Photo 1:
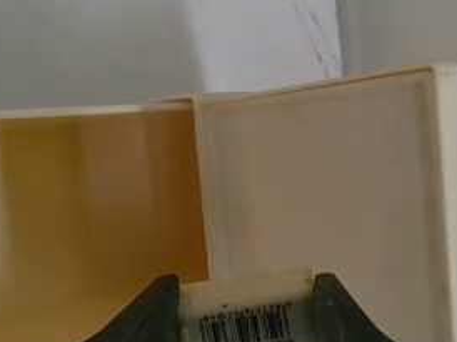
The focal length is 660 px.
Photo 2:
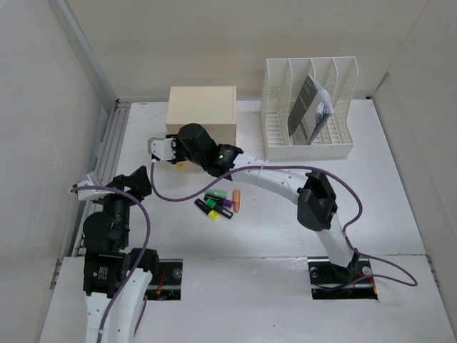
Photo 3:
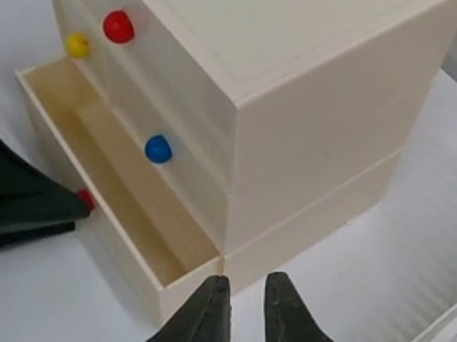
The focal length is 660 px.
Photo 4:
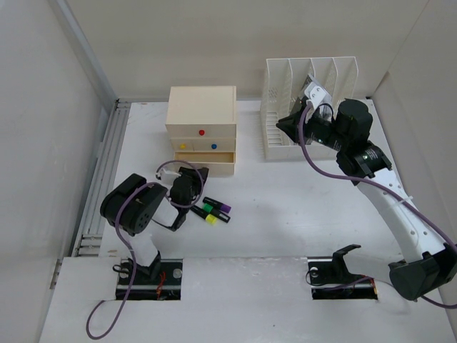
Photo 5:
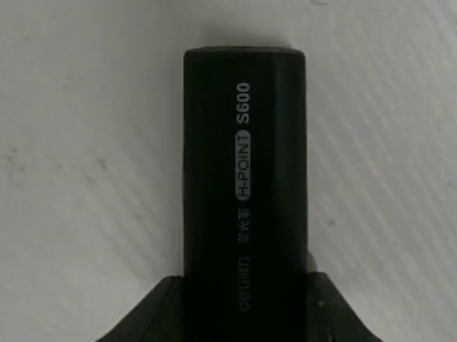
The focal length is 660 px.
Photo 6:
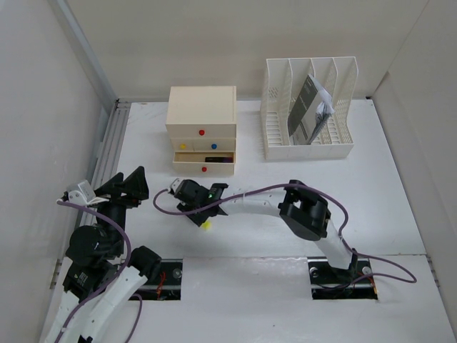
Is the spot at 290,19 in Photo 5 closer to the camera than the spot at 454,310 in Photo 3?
Yes.

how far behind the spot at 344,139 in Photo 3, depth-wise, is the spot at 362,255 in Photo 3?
About 121mm.

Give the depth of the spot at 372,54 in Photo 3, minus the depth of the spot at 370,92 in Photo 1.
192mm.

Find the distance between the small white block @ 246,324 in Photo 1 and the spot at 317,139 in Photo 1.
About 58mm.

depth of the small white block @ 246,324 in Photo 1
About 138mm.

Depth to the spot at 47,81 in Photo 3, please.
About 542mm.

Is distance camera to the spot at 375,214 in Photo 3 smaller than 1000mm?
Yes.

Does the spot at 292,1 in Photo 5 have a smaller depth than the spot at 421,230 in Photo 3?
Yes.

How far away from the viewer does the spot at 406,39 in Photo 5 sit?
About 130mm.

